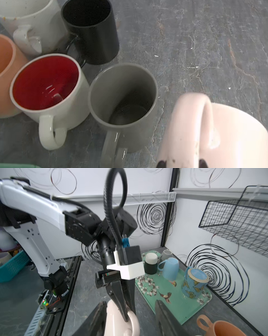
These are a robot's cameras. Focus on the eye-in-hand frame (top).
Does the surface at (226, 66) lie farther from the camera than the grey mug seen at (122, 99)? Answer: Yes
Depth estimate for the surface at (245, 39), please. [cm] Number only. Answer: 40.1
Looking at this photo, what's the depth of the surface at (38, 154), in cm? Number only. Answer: 33.1
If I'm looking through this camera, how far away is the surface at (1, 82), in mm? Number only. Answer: 291
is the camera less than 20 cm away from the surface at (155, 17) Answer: No
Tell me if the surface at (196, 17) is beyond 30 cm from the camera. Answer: Yes
